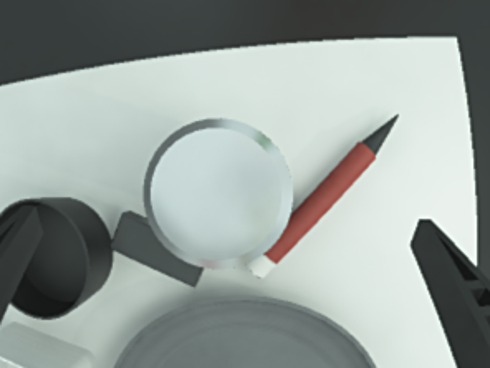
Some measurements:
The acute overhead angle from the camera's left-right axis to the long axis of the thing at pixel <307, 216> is 47°.
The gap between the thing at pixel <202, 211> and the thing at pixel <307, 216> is 1.0 cm.
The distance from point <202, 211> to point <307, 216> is 12.8 cm.
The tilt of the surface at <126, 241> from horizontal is 0°.
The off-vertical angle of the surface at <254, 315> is 68°.
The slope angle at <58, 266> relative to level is 0°.
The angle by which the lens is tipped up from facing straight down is 3°.
